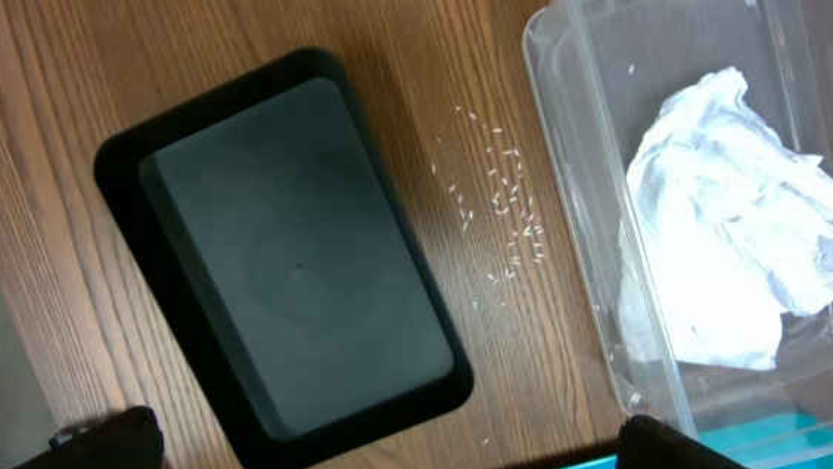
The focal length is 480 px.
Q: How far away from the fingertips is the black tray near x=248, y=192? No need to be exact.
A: About 30 cm straight-line.
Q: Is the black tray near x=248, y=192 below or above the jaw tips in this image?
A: In the image, the black tray near x=248, y=192 is above the jaw tips.
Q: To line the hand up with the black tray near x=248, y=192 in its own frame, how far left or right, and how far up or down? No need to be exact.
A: It's 11 cm left and 4 cm down in the gripper's frame.
